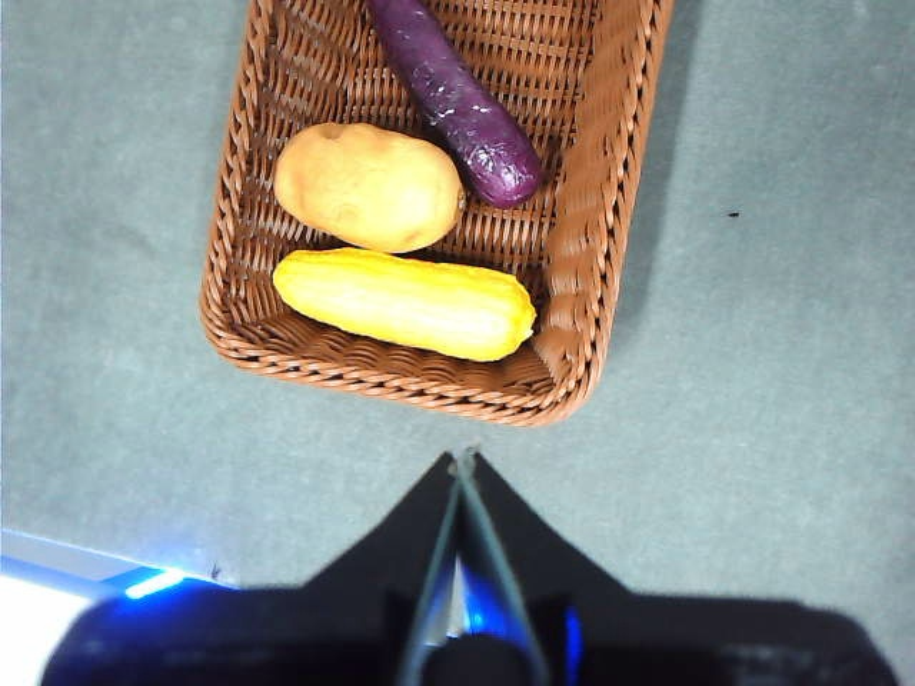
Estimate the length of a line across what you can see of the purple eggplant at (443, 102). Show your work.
Actual size ≈ 3.0 cm
Edge pixels: (424, 116), (475, 80)
Size in pixels = √((475 - 424)² + (116 - 80)²) = 62 px
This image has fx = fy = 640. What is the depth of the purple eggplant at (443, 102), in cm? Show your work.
Distance = focal length · actual size / size in pixels = 640 · 3.0 / 62 = 31.0 cm
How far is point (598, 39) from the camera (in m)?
0.34
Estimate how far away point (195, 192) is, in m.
0.38
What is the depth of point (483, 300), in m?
0.30
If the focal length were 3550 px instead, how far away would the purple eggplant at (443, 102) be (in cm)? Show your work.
Distance = focal length · actual size / size in pixels = 3550 · 3.0 / 62 = 171.8 cm
